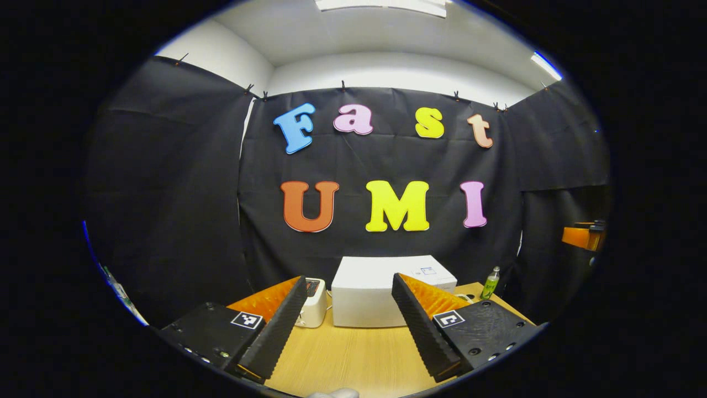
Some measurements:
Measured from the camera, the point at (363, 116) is nine hundred two millimetres away.
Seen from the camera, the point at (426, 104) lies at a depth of eight hundred eighty-one millimetres.
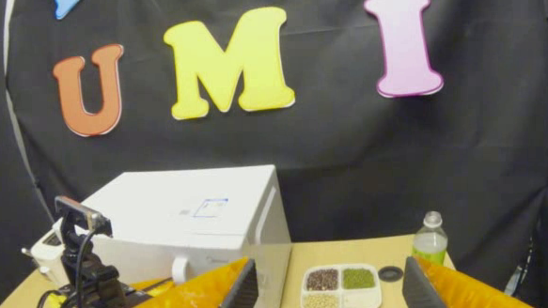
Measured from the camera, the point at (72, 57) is seven hundred sixty-seven millimetres away.
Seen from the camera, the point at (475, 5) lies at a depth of five hundred sixty millimetres.
